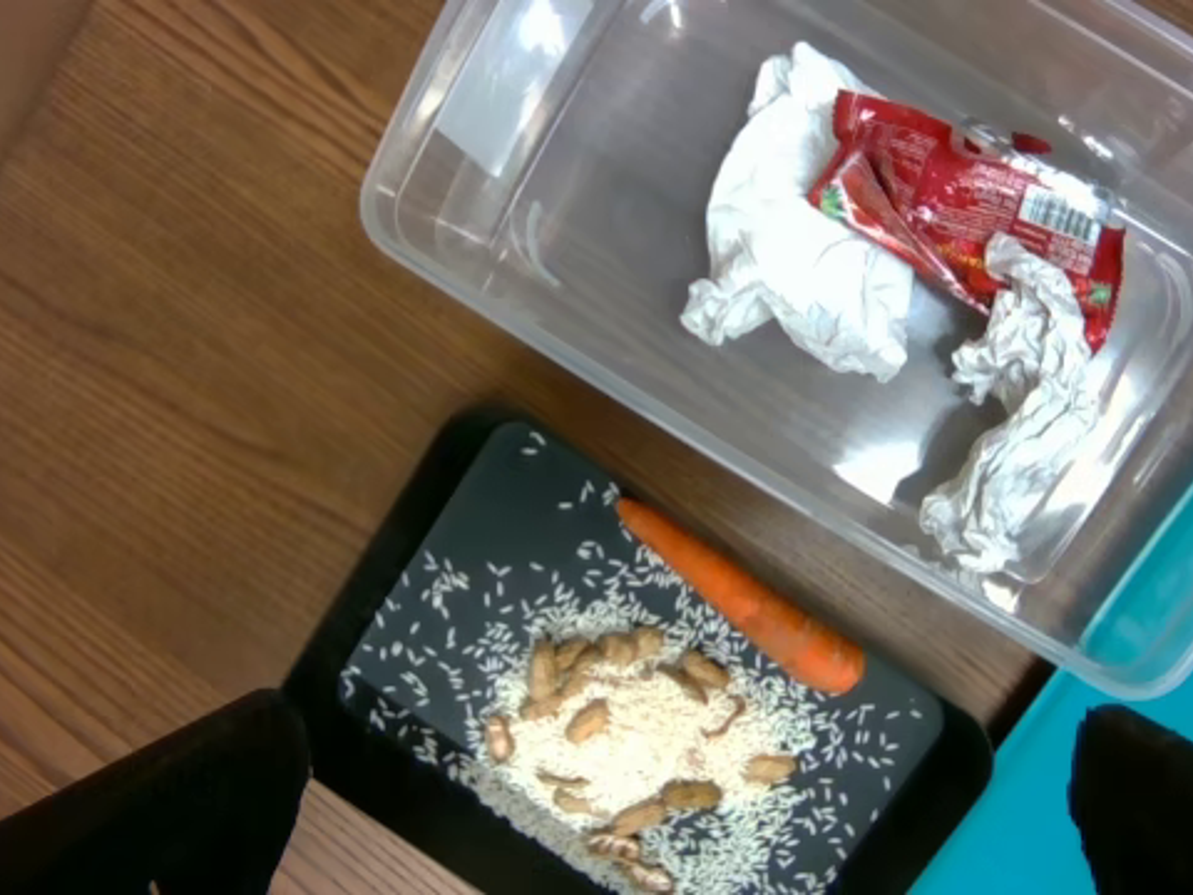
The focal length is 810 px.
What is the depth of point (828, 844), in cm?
37.6
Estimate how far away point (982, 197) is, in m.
0.314
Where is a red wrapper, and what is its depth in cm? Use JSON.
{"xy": [933, 187], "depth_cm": 30.9}
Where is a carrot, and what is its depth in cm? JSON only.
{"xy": [806, 647], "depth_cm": 34.4}
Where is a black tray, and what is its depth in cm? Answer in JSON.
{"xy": [498, 463], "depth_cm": 37.3}
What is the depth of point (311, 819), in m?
0.391
